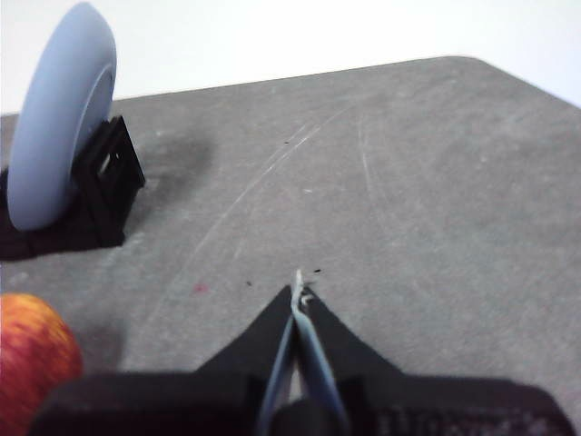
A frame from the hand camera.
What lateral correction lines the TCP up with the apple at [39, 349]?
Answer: Left 13.0 cm
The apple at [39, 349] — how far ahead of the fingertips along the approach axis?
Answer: 5.4 cm
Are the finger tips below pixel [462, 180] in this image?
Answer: Yes
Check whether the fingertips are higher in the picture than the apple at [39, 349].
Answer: Yes
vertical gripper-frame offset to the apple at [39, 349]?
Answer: Down 6.5 cm
